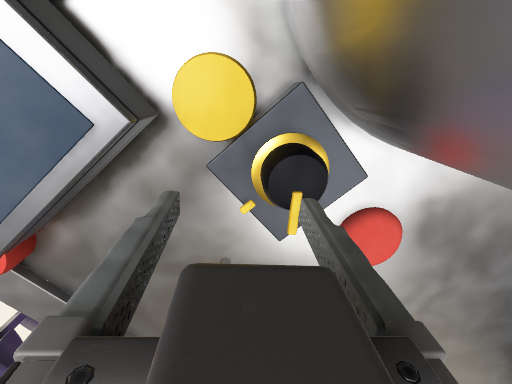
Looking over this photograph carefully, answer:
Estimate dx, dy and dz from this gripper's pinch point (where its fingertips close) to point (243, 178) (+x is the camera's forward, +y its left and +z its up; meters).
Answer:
(0.061, 0.001, 0.022)

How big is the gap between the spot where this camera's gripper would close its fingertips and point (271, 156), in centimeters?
5.8

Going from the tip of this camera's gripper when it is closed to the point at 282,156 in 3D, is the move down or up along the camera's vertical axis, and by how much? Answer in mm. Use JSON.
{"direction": "up", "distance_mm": 37}

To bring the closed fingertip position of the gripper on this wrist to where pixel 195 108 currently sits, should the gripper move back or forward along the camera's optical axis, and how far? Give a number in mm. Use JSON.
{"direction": "forward", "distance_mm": 28}

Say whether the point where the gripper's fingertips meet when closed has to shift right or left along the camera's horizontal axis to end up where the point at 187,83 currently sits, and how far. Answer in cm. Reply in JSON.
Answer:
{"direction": "left", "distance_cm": 4.2}

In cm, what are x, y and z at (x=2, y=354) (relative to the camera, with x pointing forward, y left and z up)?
(48.6, 49.6, -31.8)

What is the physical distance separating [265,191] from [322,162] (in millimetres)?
52

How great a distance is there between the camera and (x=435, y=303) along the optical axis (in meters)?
0.35

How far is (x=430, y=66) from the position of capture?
3.65 inches

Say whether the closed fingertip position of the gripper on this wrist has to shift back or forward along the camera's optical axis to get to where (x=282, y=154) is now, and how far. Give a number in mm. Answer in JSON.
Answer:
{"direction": "forward", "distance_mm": 27}

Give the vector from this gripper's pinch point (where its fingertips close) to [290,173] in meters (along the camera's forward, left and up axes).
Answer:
(0.025, -0.037, 0.024)

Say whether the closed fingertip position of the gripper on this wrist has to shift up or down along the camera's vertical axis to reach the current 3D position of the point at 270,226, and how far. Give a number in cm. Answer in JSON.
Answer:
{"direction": "down", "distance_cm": 2.6}

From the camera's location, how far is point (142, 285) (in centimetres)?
9.8

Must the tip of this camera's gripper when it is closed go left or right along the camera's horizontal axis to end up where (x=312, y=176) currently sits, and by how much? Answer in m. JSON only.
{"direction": "right", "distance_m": 0.055}

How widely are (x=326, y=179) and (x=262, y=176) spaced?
5.2cm

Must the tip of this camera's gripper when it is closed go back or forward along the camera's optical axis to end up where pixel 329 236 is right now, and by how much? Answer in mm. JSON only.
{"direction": "back", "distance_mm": 43}

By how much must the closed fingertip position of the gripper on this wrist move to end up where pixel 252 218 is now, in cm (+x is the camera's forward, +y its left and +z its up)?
(11.2, -0.6, -2.1)

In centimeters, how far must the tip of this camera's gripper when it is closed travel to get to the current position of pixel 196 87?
9.9

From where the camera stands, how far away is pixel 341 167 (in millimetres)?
232

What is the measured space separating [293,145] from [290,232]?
2.87 inches
